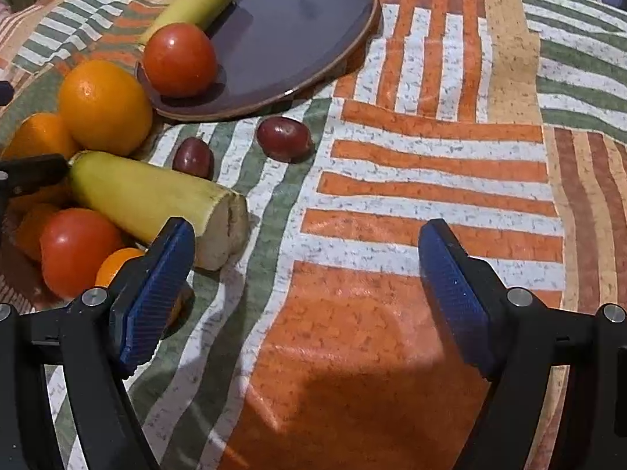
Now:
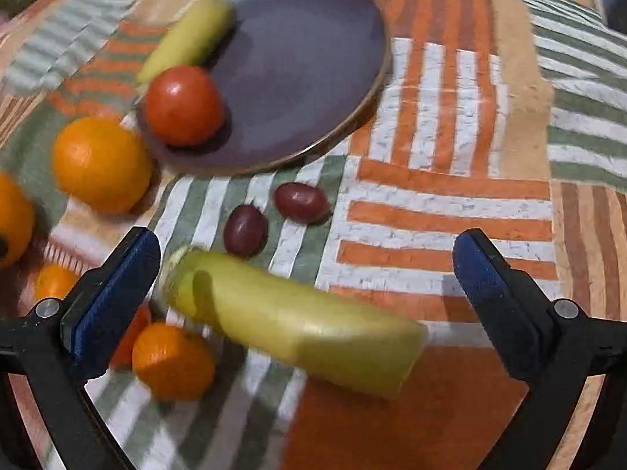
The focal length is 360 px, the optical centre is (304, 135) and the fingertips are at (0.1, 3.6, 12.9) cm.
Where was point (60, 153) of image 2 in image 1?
[70, 93]
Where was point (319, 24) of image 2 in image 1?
out of view
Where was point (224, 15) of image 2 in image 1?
out of view
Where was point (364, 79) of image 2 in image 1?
[350, 32]
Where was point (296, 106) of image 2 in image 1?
[285, 59]
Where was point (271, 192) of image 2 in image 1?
[256, 129]
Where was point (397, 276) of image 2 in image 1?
[380, 202]
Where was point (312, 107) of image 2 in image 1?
[300, 58]
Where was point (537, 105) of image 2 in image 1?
[524, 54]
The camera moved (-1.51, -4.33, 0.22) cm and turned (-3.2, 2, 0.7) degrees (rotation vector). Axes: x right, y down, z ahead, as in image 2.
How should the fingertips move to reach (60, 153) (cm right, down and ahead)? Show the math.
Match in image 1: (70, 93)
Lens distortion: too large to triangulate
Depth by eye ≈ 17.0 cm
Right of the camera ≈ -13.8 cm
Down from the camera ≈ 1.0 cm
Offset = (right, down, depth) - fingertips = (-13.8, 1.0, 17.0) - (0.1, 3.6, 12.9) = (-13.9, -2.6, 4.1) cm
Is that point where the fingertips would close? no
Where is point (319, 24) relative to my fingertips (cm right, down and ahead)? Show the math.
Match in image 1: out of view, so can't triangulate
Depth by eye ≈ 25.9 cm
Right of the camera ≈ 1.2 cm
Down from the camera ≈ -8.3 cm
Offset = (right, down, depth) - fingertips = (1.2, -8.3, 25.9) - (0.1, 3.6, 12.9) = (1.1, -11.9, 13.0) cm
Is that point where the fingertips would close? no
